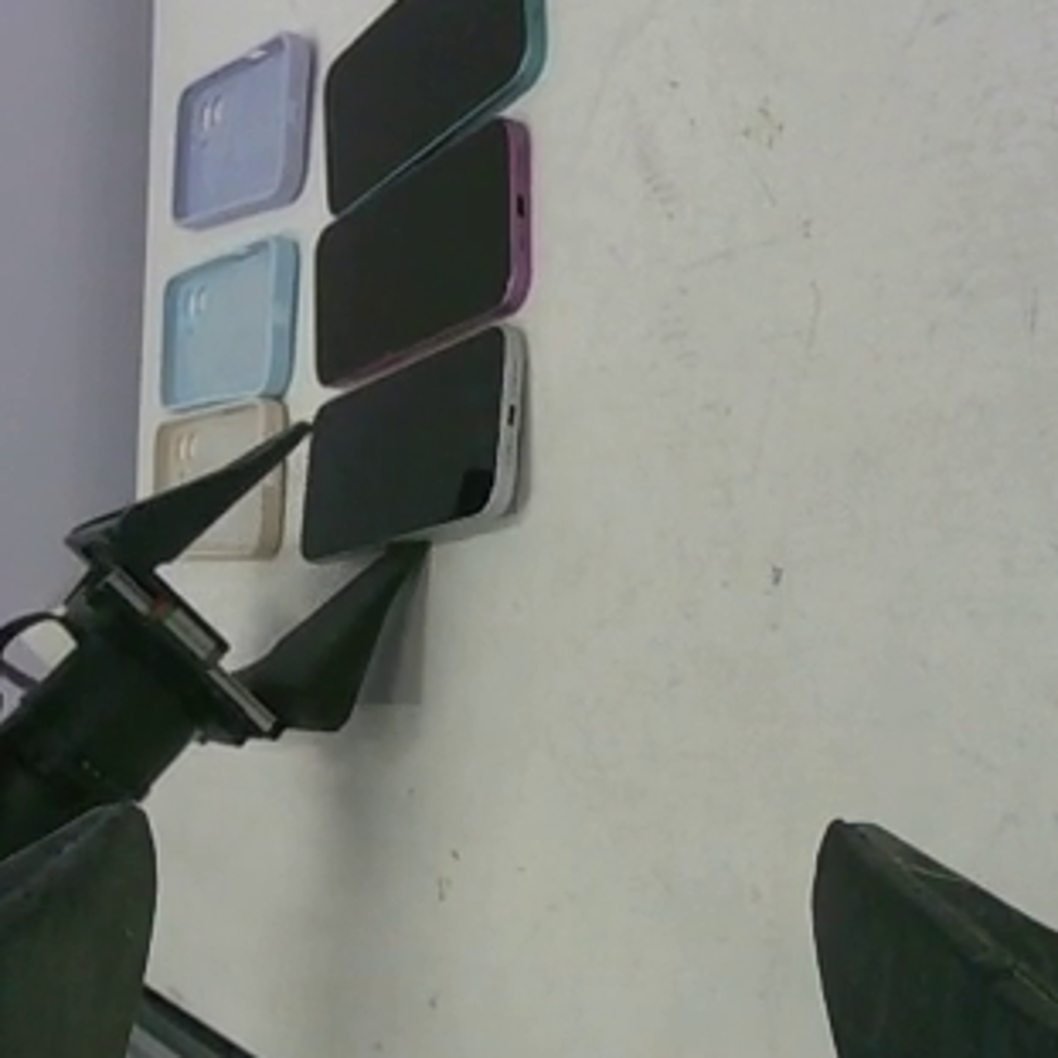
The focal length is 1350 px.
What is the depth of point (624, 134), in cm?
42.0
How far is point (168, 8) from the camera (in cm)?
77.5
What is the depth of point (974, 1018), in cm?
9.9
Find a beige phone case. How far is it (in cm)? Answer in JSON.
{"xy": [202, 440], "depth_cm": 70.6}
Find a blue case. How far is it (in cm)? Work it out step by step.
Pixel: (233, 304)
Edges: (229, 256), (229, 399)
Apparent size = 399 - 256 = 143 px
Physical size ≈ 7.3 cm
Depth = focal length × physical size / apparent size = 1350 × 7.3 / 143 = 68.9 cm
